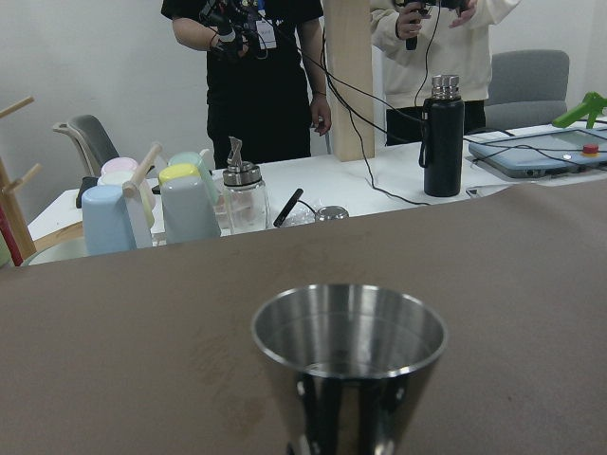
> Give me the range from the camera to point <142, 435>.
(1) 469 mm
(2) 788 mm
(3) 167 mm
(4) 280 mm
(4)
> In three-dimensional space, how far apart are point <111, 306> and point <156, 409>?
(1) 312 mm
(2) 158 mm
(2)
> camera to point <111, 306> distance pls
(1) 423 mm
(2) 1533 mm
(3) 805 mm
(4) 222 mm
(1)
> Point <355, 173> and point <156, 409>: which of them is farther from the lens?
(1) point <156, 409>
(2) point <355, 173>
(2)
> Distance of point <228, 122> relative to point <355, 173>?
(1) 360 mm
(2) 205 mm
(3) 630 mm
(3)
> nearer the camera? point <228, 364> or point <228, 122>
(1) point <228, 364>
(2) point <228, 122>
(1)
> Kindly provide the distance between point <228, 364> and point <588, 200>.
(1) 478 mm
(2) 1484 mm
(3) 842 mm
(1)
> What's the distance from my viewpoint to point <588, 200>?
(1) 541 mm
(2) 1044 mm
(1)
